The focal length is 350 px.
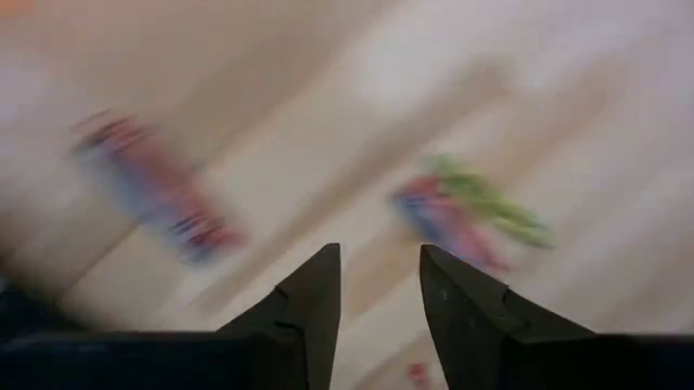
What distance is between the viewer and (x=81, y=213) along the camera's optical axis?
18.8cm

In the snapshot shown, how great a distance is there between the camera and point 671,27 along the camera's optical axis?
204 millimetres

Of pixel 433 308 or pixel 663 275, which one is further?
pixel 663 275

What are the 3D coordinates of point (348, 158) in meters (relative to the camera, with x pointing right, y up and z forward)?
(-0.001, 0.023, 0.201)

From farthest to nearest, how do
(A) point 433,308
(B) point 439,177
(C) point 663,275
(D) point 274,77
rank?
(C) point 663,275, (B) point 439,177, (D) point 274,77, (A) point 433,308

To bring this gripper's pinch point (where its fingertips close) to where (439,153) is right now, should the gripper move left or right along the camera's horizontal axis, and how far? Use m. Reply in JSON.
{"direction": "right", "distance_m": 0.043}

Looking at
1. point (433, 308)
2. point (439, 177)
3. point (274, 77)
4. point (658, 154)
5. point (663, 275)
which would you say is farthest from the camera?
point (663, 275)

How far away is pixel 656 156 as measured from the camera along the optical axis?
232 millimetres

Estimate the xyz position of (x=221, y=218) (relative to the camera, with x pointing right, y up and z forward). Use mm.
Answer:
(-73, -12, 201)

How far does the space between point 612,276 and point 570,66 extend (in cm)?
16.4

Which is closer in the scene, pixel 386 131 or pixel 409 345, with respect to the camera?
pixel 386 131

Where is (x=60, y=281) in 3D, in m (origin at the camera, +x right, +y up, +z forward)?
(-0.166, -0.048, 0.199)

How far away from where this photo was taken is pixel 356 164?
20.3 centimetres

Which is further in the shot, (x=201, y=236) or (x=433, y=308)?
(x=201, y=236)

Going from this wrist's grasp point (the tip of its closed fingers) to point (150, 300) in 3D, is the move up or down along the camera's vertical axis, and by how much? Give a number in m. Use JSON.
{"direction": "down", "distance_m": 0.043}

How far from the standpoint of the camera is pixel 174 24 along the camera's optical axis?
0.166m

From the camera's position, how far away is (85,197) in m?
0.186

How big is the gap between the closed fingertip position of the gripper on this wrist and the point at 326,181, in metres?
0.101

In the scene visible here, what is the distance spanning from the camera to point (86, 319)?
0.210m

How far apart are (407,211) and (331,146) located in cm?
6.2

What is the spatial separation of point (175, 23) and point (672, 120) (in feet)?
0.983

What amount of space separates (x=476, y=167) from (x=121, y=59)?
0.653ft

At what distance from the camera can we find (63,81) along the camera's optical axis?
0.547 ft

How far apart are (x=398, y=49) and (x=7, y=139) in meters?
0.201

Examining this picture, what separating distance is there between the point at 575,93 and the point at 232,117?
199 mm

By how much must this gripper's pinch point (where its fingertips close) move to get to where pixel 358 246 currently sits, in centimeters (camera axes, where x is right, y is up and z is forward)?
(-0.5, -1.1, 11.1)

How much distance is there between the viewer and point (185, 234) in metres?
0.197
